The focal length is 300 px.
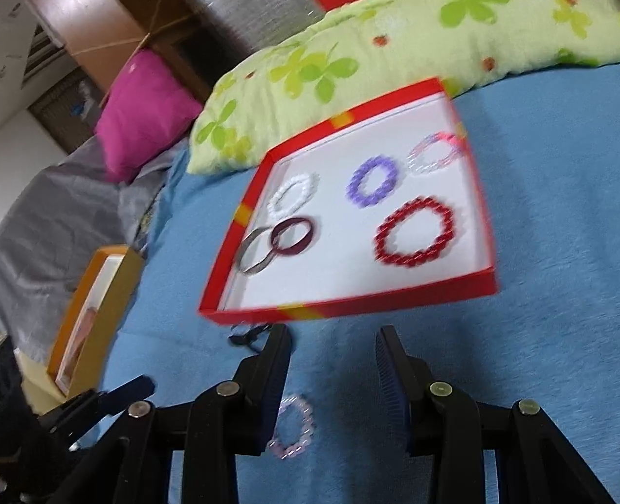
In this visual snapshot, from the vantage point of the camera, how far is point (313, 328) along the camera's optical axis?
22.8cm

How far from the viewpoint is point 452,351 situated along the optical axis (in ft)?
0.51

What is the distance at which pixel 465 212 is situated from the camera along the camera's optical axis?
200 mm

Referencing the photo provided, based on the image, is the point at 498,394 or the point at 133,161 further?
the point at 133,161

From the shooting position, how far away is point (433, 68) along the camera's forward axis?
0.946ft

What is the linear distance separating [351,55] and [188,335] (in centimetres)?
40.9

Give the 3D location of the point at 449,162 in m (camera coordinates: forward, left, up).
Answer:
(0.237, -0.122, 0.080)

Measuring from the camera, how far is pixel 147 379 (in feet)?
0.70

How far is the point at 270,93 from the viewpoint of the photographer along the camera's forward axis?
42.1cm

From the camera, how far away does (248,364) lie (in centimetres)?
9.8

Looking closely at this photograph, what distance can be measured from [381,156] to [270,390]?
0.26 m

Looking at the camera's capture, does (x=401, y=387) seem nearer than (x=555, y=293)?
Yes

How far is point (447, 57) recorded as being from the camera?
0.27 m

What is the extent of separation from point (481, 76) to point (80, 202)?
1.02 meters

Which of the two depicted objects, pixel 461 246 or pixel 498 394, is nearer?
pixel 498 394

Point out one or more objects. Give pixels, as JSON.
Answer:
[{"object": "pink bracelet", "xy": [292, 429]}]

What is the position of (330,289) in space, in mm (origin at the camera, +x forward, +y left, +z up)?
(238, -16, -30)

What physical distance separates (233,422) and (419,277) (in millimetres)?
159
